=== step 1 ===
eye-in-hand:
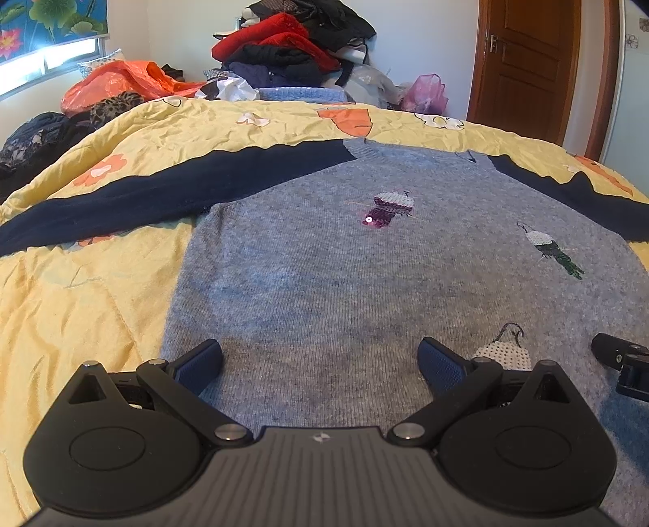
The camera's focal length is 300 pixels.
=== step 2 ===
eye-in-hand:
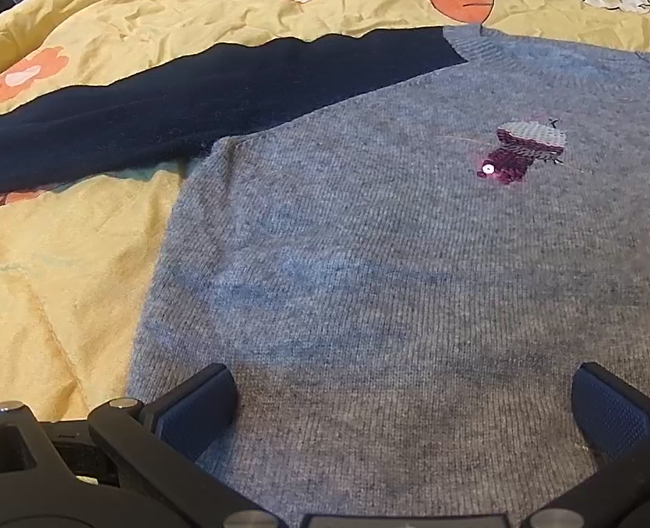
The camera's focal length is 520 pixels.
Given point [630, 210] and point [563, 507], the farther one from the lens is point [630, 210].
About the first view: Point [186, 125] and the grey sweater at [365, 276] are 17.4 inches apart.
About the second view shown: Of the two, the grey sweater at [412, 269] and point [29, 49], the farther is point [29, 49].
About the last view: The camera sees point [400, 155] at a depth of 8.9 inches.
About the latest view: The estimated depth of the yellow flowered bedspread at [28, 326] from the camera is 6.5 inches.
